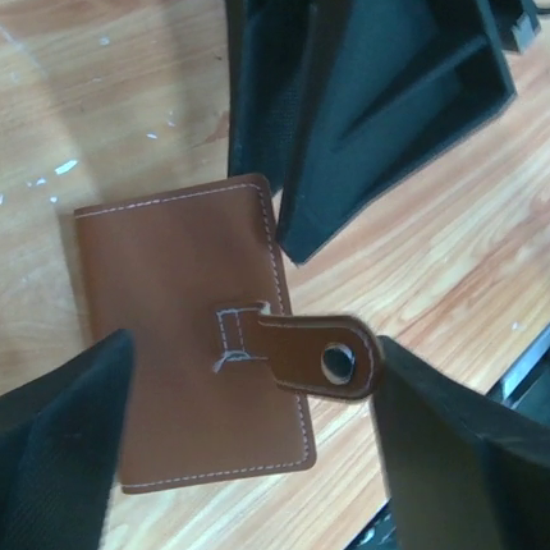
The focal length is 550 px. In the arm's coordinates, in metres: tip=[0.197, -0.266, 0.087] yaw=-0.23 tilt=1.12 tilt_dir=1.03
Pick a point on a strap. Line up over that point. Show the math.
Strap: pixel (316, 356)
Going straight down, the gripper lands at: (181, 343)
Error right in the picture ≈ 0.007 m
Error up in the picture ≈ -0.004 m
Picture right, in the arm's axes = (cos(yaw), sin(yaw)) = (cos(-0.23), sin(-0.23)) = (0.974, -0.228)
Picture up, in the arm's axes = (-sin(yaw), cos(yaw)) = (0.228, 0.974)
Move = error right * picture right + error up * picture up = 0.007 * (0.974, -0.228) + (-0.004) * (0.228, 0.974) = (0.006, -0.005) m
New position = tip + move = (0.197, -0.266) + (0.006, -0.005) = (0.203, -0.271) m
Length of the move = sqrt(0.006^2 + (-0.005)^2) = 0.008 m
Lined up before the move (within 0.02 m)? 0.008 < 0.02, so yes
